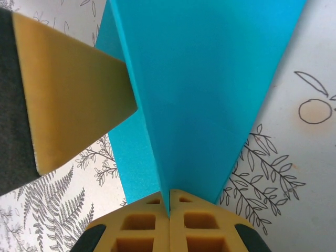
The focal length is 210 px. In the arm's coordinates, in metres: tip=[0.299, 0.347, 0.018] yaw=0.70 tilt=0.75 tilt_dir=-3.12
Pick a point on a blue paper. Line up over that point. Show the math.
Blue paper: pixel (210, 79)
Spot straight below the gripper: (173, 198)
Error right in the image ~ 0.023 m
Error up in the image ~ 0.052 m
Image right, in the arm's axes = (cos(yaw), sin(yaw)) = (cos(0.70), sin(0.70)) = (0.765, 0.644)
Image up, in the arm's axes = (-sin(yaw), cos(yaw)) = (-0.644, 0.765)
Move = error right * image right + error up * image up = 0.023 * (0.765, 0.644) + 0.052 * (-0.644, 0.765) = (-0.016, 0.055) m
Target = tip + move = (0.299, 0.347) + (-0.016, 0.055) = (0.283, 0.402) m
Distance to move = sqrt((-0.016)**2 + 0.055**2) = 0.057 m
Lined up already (within 0.02 m)? 0.057 >= 0.02, so no
